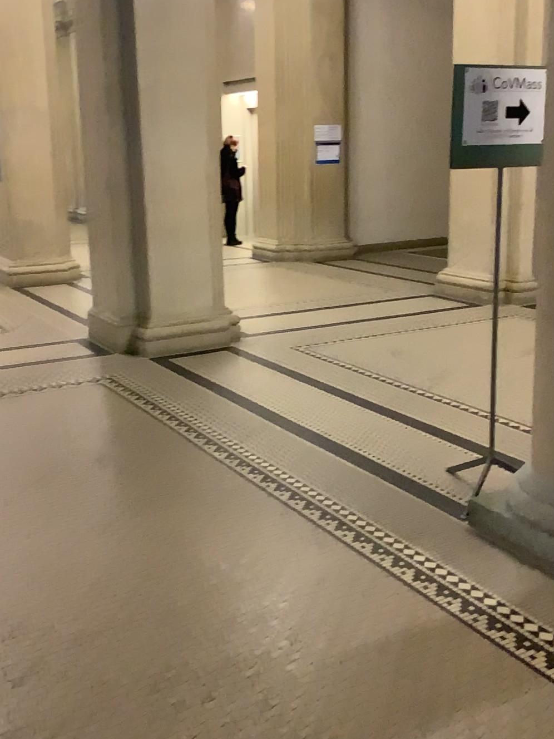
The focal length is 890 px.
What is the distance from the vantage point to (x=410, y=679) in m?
2.61

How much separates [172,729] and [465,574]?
124 centimetres

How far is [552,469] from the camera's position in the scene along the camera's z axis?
3311 millimetres

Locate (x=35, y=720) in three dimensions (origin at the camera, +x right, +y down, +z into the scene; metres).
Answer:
(-0.65, 0.94, 2.45)

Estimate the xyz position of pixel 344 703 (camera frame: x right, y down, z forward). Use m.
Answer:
(0.19, 0.92, 2.51)

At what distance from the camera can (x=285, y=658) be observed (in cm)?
273

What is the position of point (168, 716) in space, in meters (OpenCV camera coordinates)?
(-0.29, 0.93, 2.47)

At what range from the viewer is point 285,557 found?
132 inches

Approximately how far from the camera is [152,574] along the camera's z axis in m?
3.25

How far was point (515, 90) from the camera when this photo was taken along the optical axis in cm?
348

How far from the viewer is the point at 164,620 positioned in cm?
294

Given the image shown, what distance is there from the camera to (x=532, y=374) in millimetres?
3308

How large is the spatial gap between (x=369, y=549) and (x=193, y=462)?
1252mm

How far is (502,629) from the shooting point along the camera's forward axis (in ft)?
9.32
